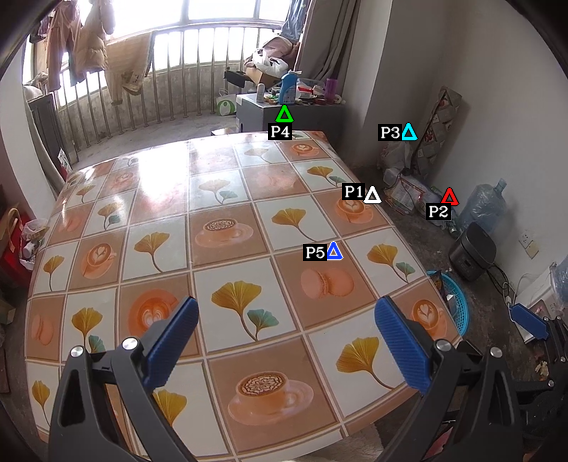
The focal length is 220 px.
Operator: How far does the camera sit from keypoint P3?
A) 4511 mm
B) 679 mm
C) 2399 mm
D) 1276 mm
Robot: D) 1276 mm
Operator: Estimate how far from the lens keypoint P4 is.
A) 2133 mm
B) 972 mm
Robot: B) 972 mm
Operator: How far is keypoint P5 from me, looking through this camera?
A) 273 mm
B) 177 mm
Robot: A) 273 mm
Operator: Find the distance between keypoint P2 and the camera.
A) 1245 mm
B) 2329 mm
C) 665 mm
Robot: A) 1245 mm
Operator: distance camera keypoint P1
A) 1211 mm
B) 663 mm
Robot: A) 1211 mm
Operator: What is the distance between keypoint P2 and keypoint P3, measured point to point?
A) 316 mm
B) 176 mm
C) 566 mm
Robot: C) 566 mm
